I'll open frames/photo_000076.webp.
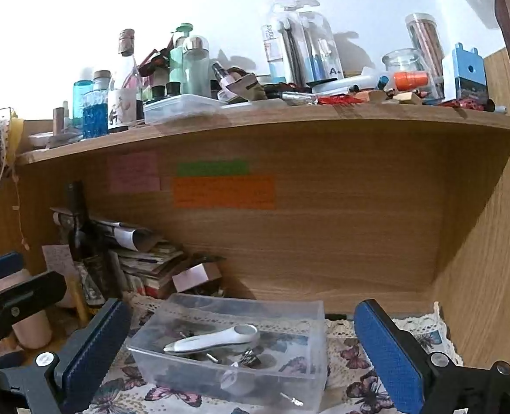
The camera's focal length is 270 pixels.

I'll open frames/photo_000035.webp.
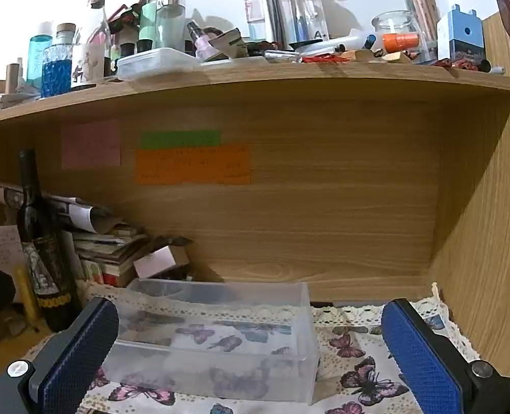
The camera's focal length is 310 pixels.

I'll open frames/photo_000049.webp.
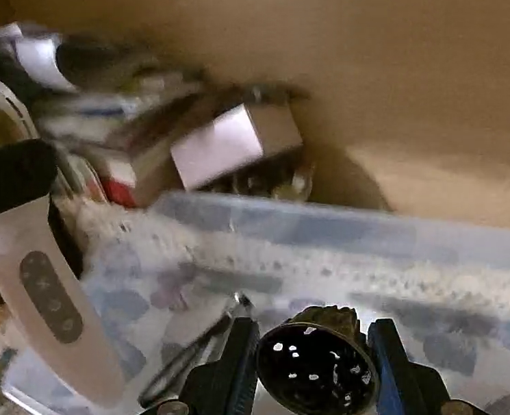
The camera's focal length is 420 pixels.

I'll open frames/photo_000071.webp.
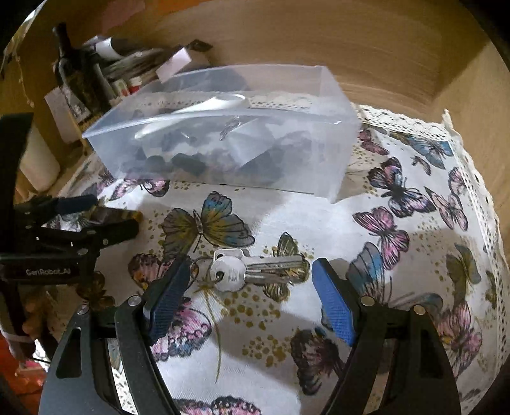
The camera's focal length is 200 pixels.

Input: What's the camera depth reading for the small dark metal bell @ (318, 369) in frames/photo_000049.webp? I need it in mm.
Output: 103
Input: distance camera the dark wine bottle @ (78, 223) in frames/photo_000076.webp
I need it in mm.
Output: 389
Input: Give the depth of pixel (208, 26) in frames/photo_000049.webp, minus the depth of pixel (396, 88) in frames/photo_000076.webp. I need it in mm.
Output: 87
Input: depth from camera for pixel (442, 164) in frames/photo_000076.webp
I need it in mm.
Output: 385
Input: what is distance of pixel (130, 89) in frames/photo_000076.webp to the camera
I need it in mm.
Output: 315
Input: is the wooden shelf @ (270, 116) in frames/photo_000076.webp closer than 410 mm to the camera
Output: Yes.
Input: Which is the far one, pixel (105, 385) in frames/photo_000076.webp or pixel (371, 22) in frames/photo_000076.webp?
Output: pixel (371, 22) in frames/photo_000076.webp
